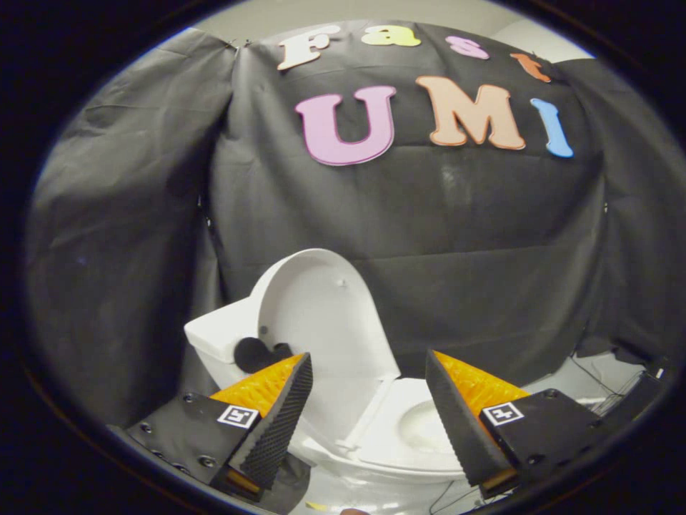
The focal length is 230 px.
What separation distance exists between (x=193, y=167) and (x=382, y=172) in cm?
61.1

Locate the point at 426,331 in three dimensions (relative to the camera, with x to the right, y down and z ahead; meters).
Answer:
(0.271, 0.279, 0.697)

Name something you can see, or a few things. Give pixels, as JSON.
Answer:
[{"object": "tank", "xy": [218, 336]}]

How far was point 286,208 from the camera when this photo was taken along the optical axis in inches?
26.92

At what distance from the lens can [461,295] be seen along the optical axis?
670 mm

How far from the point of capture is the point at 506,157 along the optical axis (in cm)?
55.1

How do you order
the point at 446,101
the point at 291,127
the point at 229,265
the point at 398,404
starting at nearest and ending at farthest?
the point at 398,404 < the point at 446,101 < the point at 291,127 < the point at 229,265

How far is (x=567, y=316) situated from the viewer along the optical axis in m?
0.60

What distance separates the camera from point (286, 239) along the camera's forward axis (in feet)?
2.29

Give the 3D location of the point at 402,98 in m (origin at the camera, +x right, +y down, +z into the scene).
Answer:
(0.158, -0.560, 0.536)

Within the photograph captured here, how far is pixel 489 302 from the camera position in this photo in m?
0.66

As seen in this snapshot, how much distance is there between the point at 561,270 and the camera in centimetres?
60.7

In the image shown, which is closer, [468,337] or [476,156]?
[476,156]

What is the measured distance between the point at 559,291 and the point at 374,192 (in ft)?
2.73

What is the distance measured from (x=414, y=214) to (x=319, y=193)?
0.947 ft

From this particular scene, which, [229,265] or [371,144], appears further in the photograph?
[229,265]

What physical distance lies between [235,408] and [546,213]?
0.94 m

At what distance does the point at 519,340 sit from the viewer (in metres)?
0.65
